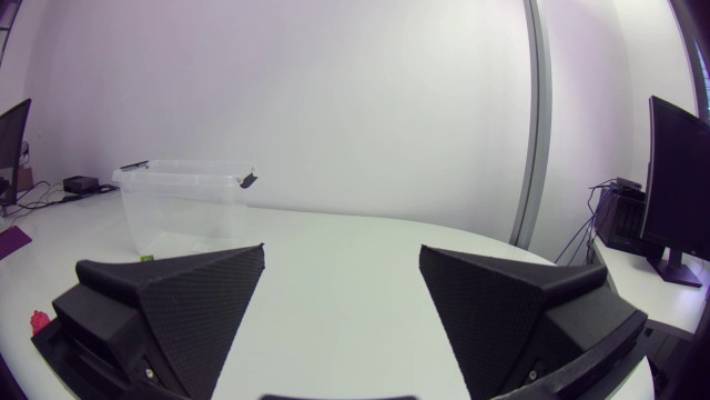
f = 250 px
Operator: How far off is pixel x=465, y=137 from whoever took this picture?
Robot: It's roughly 76.7 centimeters from the lens.
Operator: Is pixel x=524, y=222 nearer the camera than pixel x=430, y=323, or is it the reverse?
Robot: Pixel x=430, y=323, by the look of it.
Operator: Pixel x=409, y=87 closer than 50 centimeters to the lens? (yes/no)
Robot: no
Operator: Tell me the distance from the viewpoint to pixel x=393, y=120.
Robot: Looks like 75.2 centimeters.
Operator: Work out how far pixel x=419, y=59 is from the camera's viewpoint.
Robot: It's 70.4 centimeters away.
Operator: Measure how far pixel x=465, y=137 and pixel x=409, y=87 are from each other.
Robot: The distance is about 25.0 centimeters.
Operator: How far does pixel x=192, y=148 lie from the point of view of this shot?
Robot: About 75.7 centimeters.
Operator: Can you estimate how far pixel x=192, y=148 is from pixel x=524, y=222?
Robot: 108.7 centimeters
